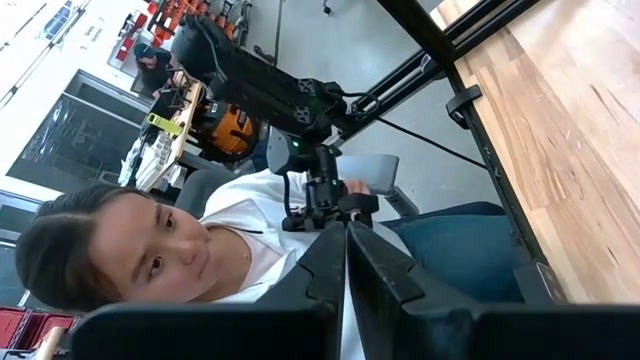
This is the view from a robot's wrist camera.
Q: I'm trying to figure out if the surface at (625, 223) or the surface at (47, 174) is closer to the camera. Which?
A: surface at (625, 223)
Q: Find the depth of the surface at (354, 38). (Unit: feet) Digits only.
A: 8.1
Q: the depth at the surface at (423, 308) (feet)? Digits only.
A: 0.2
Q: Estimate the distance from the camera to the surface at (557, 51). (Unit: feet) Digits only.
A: 1.5
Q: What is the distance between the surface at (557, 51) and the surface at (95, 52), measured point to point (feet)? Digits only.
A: 16.1
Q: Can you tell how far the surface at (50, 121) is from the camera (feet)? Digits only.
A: 12.2
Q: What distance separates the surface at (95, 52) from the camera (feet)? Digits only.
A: 13.1
